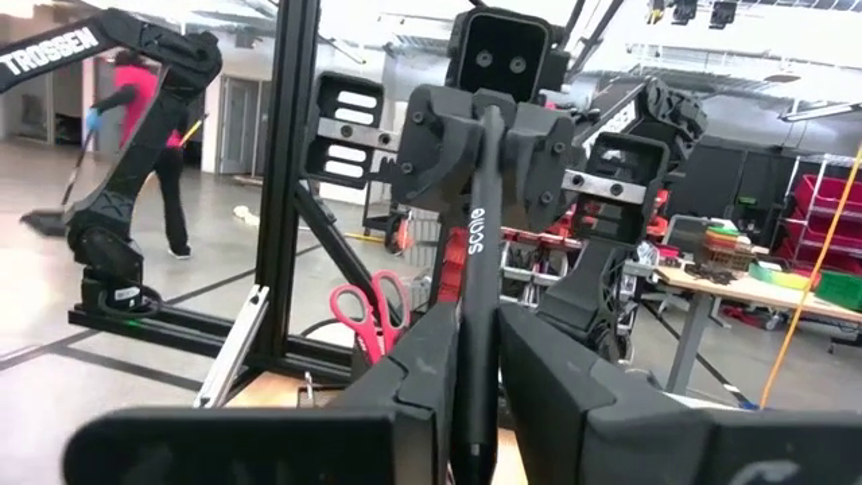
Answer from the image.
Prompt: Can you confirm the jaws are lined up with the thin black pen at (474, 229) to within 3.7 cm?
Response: yes

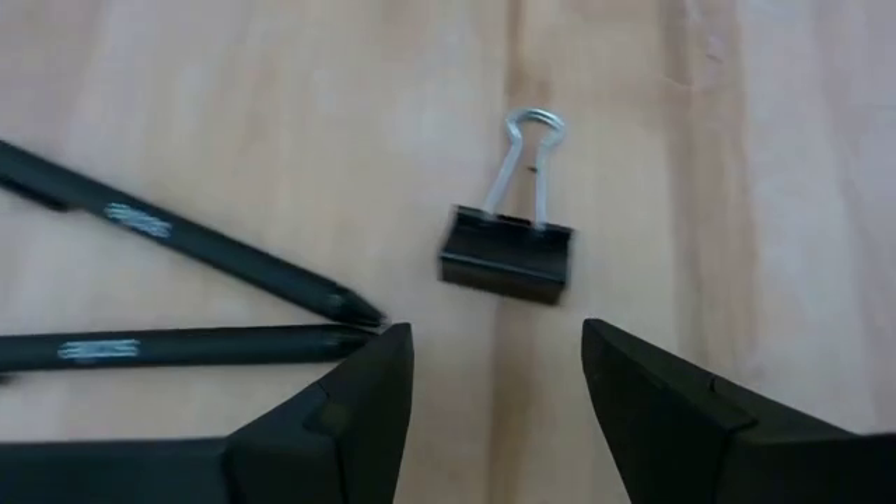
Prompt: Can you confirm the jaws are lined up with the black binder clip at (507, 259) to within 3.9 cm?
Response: yes

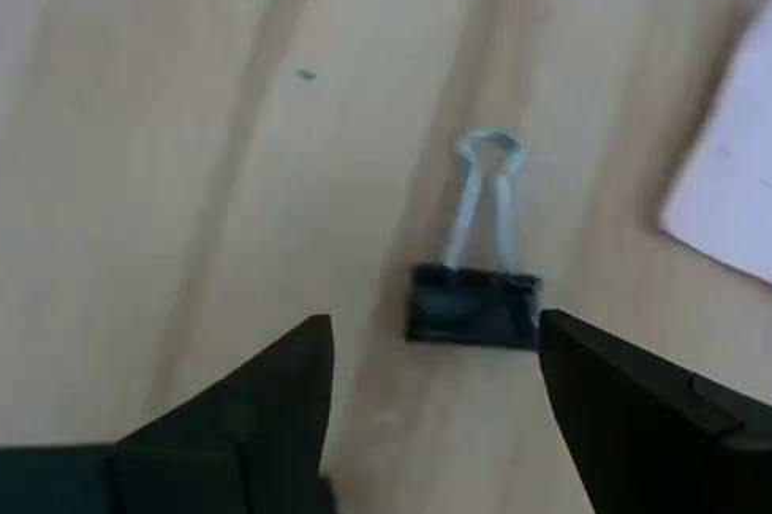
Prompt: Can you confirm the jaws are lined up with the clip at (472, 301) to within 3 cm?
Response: yes

